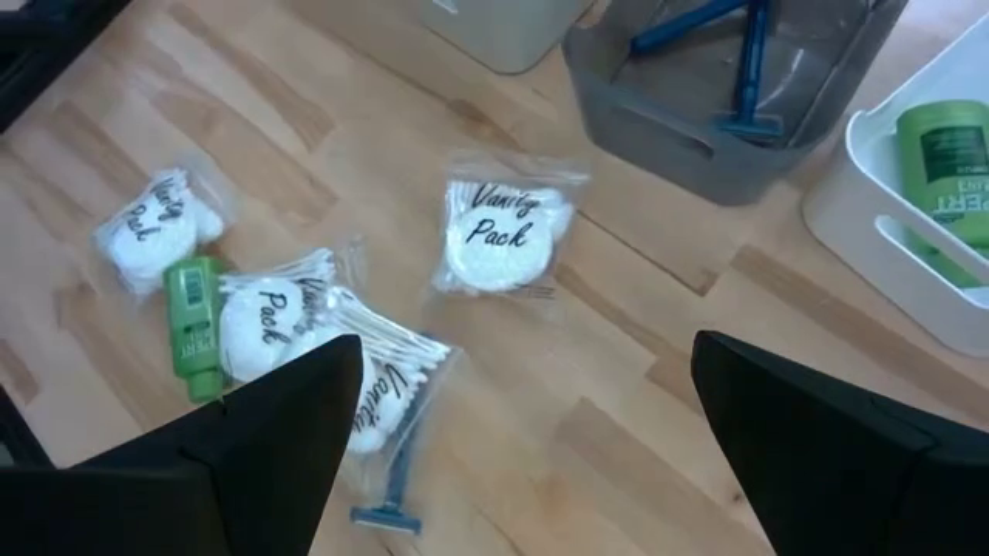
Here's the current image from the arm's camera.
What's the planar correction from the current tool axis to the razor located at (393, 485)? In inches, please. left 2.7 / down 6.5
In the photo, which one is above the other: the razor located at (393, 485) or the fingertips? the fingertips
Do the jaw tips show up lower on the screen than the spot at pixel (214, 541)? no
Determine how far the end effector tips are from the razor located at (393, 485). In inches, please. 9.0
